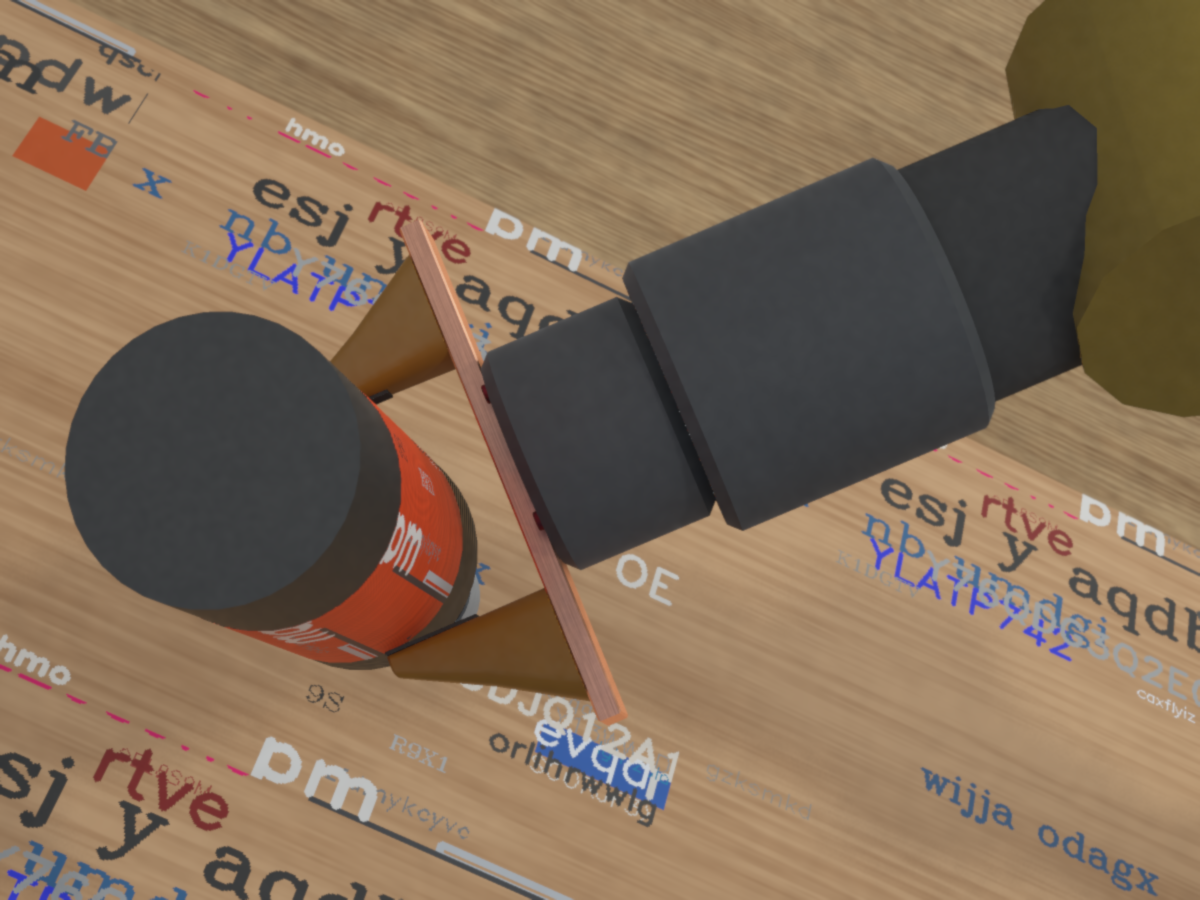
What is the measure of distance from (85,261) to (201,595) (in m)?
0.508

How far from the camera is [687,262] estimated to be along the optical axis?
0.520 m

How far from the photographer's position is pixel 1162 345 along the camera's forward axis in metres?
0.520

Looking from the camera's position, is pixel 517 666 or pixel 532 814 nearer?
pixel 517 666

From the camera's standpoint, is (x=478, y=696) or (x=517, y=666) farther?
(x=478, y=696)

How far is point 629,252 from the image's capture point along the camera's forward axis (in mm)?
2298

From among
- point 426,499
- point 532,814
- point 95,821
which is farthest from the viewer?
point 532,814

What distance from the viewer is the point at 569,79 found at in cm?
242.8

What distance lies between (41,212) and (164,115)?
0.087m

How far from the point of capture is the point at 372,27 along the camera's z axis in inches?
92.65

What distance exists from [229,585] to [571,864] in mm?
420

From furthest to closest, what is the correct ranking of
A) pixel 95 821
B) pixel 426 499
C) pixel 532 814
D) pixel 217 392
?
pixel 532 814 → pixel 95 821 → pixel 426 499 → pixel 217 392

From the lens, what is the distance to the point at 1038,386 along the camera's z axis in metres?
2.424

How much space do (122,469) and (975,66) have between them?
7.971ft

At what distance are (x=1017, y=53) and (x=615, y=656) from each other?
0.394m

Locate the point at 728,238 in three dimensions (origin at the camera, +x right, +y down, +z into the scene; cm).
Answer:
(3.1, -5.0, 52.2)

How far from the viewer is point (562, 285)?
1005mm

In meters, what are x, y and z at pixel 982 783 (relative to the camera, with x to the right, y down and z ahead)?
(0.161, 0.141, 0.924)

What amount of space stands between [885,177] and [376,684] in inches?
15.16

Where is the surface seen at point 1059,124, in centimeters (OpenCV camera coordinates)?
(10.9, -7.7, 52.1)

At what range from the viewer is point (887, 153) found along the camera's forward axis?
257.1cm

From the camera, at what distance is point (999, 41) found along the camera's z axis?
9.189ft
